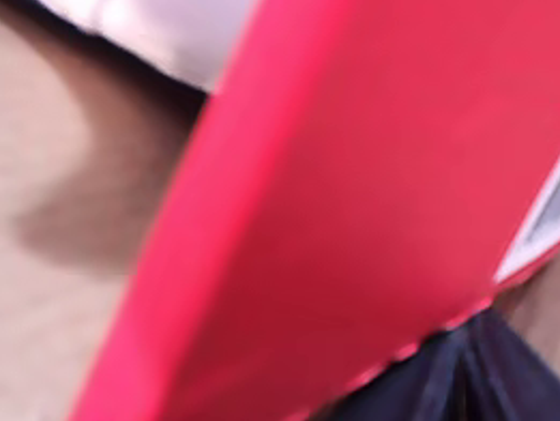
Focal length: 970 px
deeper of pixel <303, 108> and pixel <483, 372>: Pixel <483, 372>.
pixel <425, 114> to pixel <509, 379> dist: 4.1 cm.
camera range to pixel <243, 117>: 6.4 cm.
pixel <303, 108> to pixel <453, 366> straight line: 5.8 cm.
true distance pixel <243, 117> to pixel <282, 160>: 0.4 cm.
farther one between pixel <509, 379> and pixel <282, 160>: Pixel <509, 379>.
pixel <453, 366> distance from lens: 11.2 cm.
